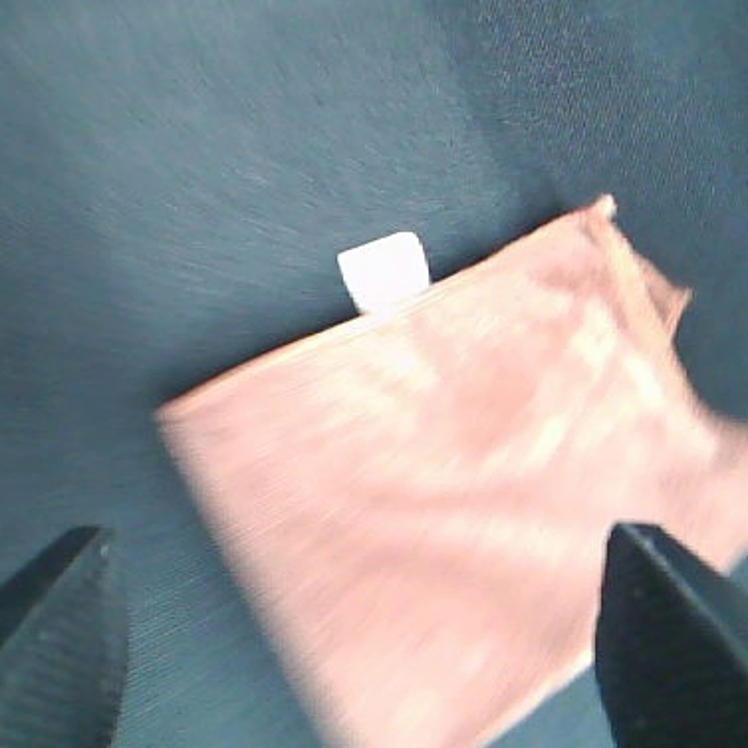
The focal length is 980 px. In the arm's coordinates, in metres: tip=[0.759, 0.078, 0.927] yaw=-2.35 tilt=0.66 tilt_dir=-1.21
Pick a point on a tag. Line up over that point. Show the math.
Tag: at (385, 270)
Where the gripper would land: (147, 572)
Error right in the image ≈ 0.078 m
Error up in the image ≈ 0.106 m
Image right, in the arm's axes = (cos(yaw), sin(yaw)) = (cos(-2.35), sin(-2.35)) = (-0.703, -0.711)
Image up, in the arm's axes = (-sin(yaw), cos(yaw)) = (0.711, -0.703)
Move = error right * image right + error up * image up = 0.078 * (-0.703, -0.711) + 0.106 * (0.711, -0.703) = (0.021, -0.130) m
Target = tip + move = (0.759, 0.078) + (0.021, -0.130) = (0.780, -0.052) m
Distance to move = sqrt(0.021^2 + (-0.130)^2) = 0.132 m
Already lined up (within 0.02 m)? 0.132 >= 0.02, so no
